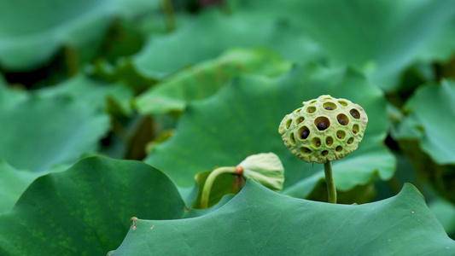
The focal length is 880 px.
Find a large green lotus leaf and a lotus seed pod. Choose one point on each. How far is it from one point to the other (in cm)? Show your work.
Large green lotus leaf: pixel (260, 122), depth ≈ 133.0 cm
Lotus seed pod: pixel (323, 129), depth ≈ 90.9 cm
Difference across the image ≈ 5.0 cm
Depth difference = 133.0 - 90.9 = 42.1 cm
Distance = √(difference across the image² + depth difference²) = √(5.0² + 42.1²) = 42.4 cm
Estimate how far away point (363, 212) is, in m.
0.918
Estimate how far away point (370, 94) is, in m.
1.314
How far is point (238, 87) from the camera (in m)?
1.369
